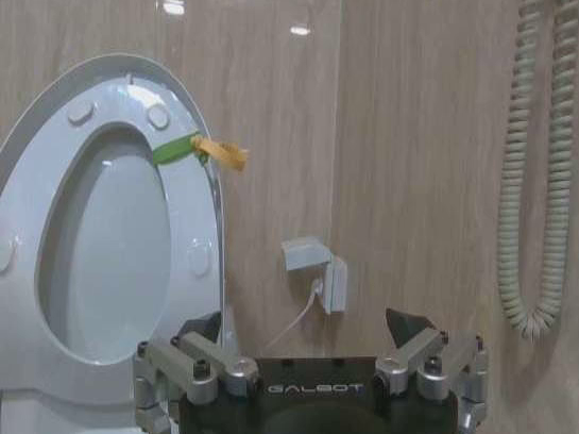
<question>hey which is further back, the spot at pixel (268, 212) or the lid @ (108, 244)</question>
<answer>the spot at pixel (268, 212)</answer>
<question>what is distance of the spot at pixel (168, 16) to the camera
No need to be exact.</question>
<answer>~872 millimeters</answer>
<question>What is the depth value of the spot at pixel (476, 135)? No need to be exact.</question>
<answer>~428 millimeters</answer>
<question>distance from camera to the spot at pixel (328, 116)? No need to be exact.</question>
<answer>~970 millimeters</answer>
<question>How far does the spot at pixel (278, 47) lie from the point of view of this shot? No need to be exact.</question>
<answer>~930 millimeters</answer>
